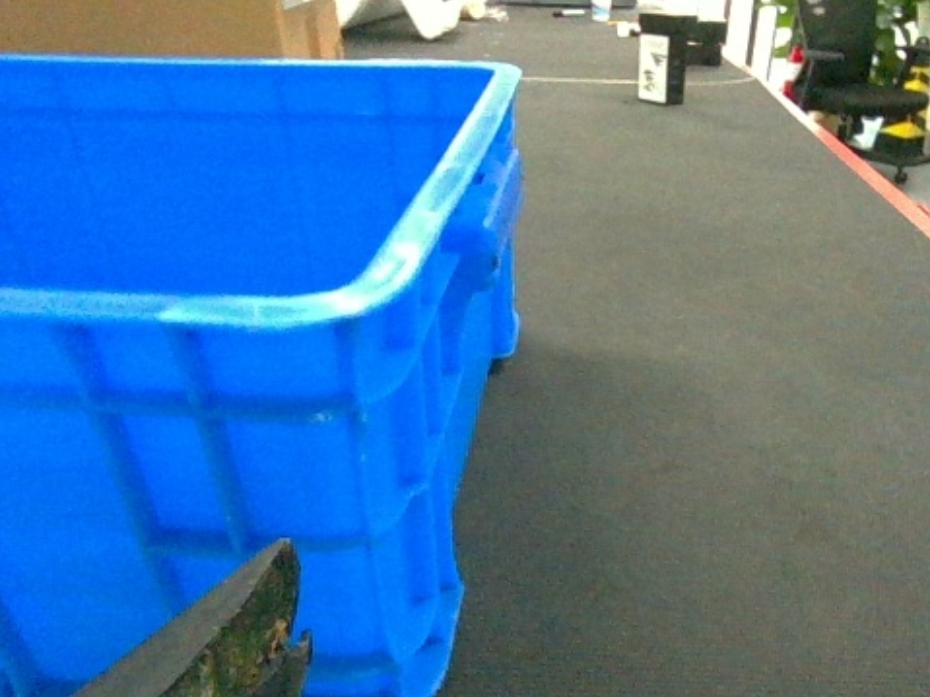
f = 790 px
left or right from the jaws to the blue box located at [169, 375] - left
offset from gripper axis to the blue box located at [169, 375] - left 10.2 cm, down 2.1 cm
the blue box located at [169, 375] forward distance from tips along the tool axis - 8.8 cm
